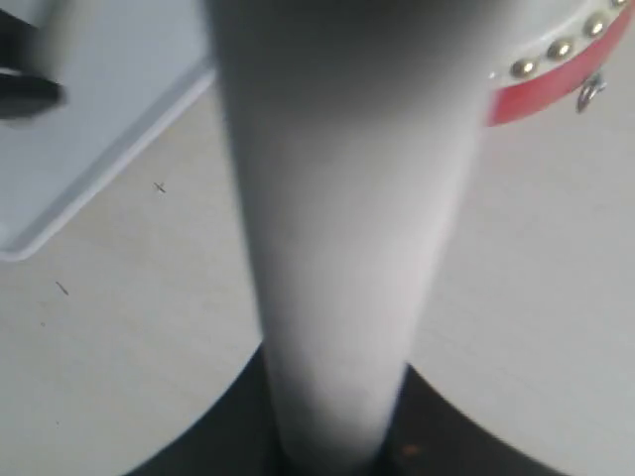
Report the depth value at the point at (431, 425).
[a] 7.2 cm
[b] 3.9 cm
a
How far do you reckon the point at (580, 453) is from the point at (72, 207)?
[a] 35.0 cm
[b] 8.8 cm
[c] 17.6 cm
a
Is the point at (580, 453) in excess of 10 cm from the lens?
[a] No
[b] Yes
b
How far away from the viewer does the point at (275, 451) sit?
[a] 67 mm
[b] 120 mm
a
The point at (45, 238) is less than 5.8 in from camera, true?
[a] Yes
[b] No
b
